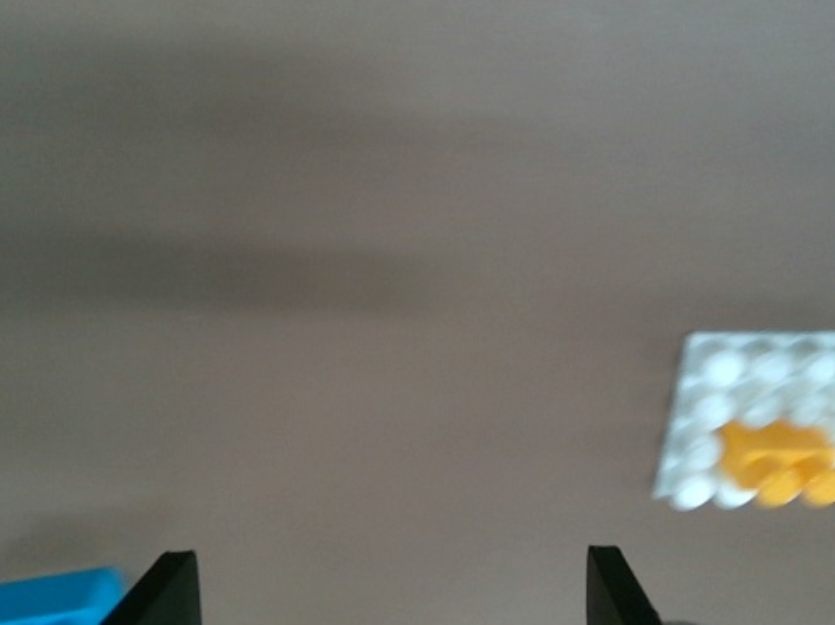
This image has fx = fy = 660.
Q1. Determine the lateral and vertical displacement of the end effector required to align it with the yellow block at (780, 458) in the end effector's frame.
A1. Right by 22.3 centimeters and down by 5.0 centimeters.

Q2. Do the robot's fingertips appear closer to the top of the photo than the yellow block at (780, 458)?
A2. No.

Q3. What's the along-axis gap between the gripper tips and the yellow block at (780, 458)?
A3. Around 23.9 centimeters.

